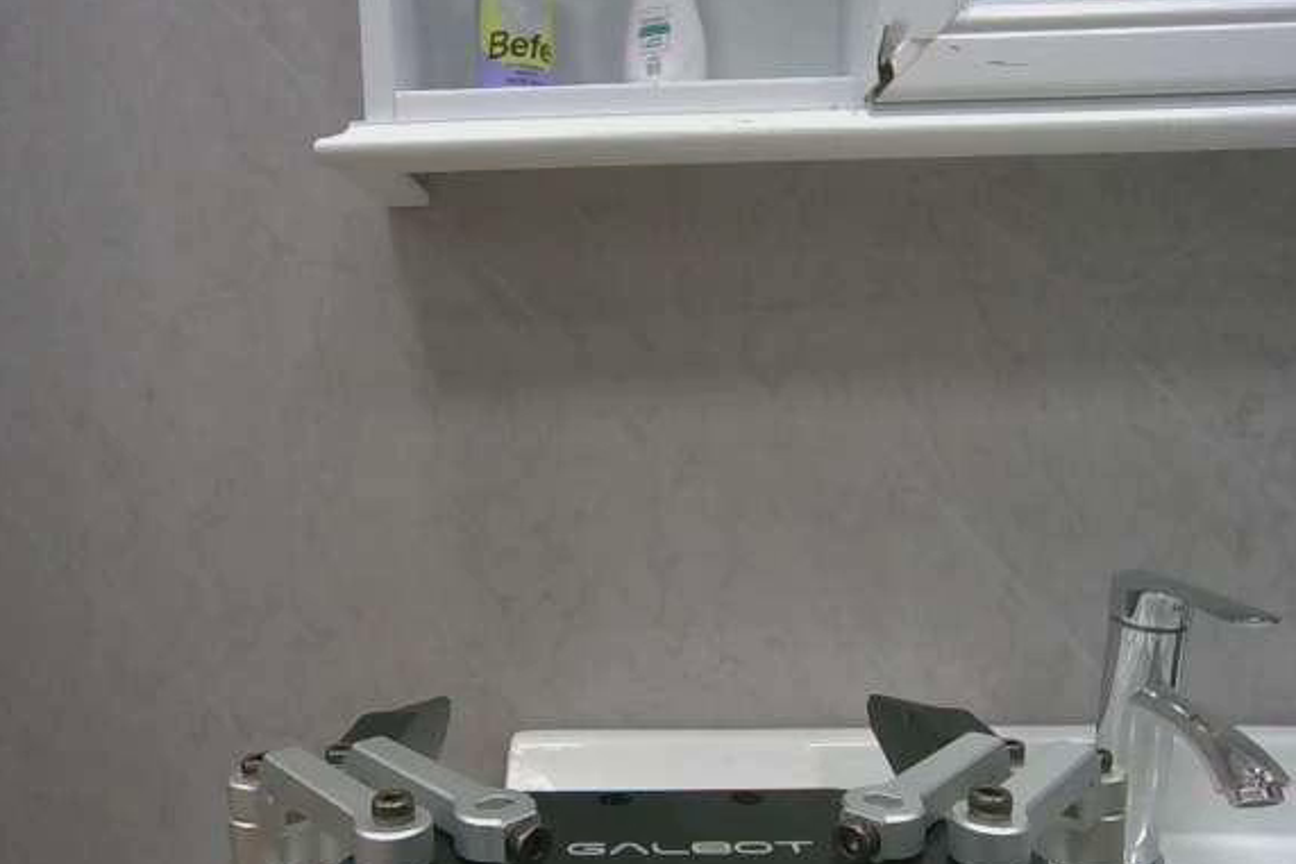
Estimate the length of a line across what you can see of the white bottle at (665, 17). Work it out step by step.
True span ≈ 3.9 cm
Edge pixels: (632, 17), (700, 17)
Span in pixels = 700 - 632 = 68 px
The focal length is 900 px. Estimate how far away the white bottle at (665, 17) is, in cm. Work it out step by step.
Depth = focal length · true span / span in pixels = 900 · 3.9 / 68 = 51.6 cm
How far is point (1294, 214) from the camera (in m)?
0.564
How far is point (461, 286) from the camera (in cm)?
59.1
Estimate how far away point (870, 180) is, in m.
0.568
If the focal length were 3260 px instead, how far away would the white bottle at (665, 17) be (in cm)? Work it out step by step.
Depth = focal length · true span / span in pixels = 3260 · 3.9 / 68 = 187.0 cm
